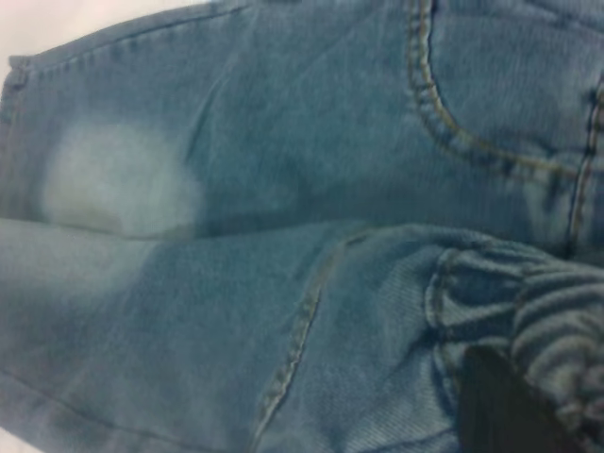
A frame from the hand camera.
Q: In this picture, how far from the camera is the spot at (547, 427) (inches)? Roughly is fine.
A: Roughly 5 in
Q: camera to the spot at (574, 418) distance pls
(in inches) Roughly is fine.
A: Roughly 4 in
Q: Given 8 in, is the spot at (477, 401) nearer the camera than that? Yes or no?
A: Yes
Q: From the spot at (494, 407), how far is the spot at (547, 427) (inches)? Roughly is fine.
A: Roughly 1 in
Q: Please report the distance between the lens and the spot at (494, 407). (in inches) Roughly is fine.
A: Roughly 4 in
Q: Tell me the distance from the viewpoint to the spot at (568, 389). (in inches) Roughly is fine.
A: Roughly 4 in
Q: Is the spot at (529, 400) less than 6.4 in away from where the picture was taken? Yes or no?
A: Yes
